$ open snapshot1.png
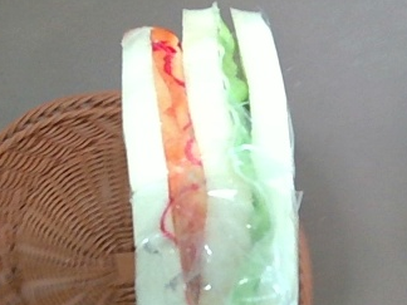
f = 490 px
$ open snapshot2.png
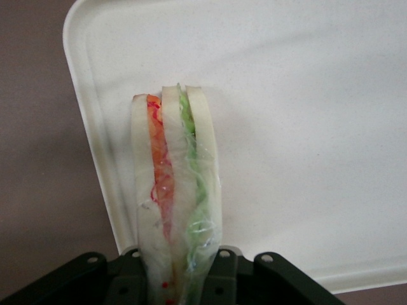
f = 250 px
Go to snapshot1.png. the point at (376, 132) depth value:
386 mm
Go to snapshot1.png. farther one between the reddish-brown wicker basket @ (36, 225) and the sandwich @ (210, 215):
The reddish-brown wicker basket
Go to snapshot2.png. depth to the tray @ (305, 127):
196 mm
